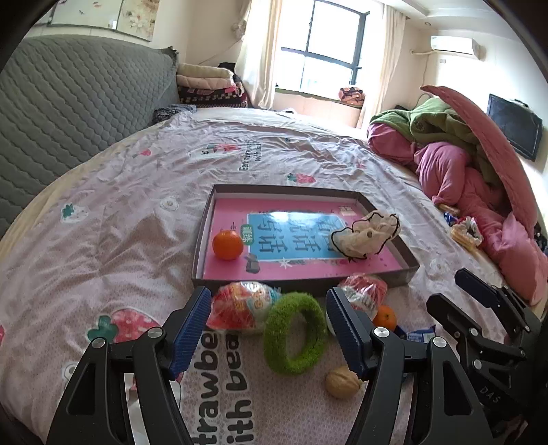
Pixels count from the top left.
Q1. Depth of the bedsheet at (96, 258) from the viewer, in centimeters? Answer in JSON.
A1. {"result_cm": 23.1}

Q2. What width must the gripper clear to close on the orange at (227, 241), in centimeters? Answer in JSON.
A2. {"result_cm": 3.9}

Q3. Quick one: depth of the orange at (227, 241), in centimeters? Answer in JSON.
A3. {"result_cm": 25.8}

Q4. Estimate the distance that separates the bedsheet at (96, 258) and the orange at (227, 241). In centimeters, please. Answer in JSON.
A4. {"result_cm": 20.7}

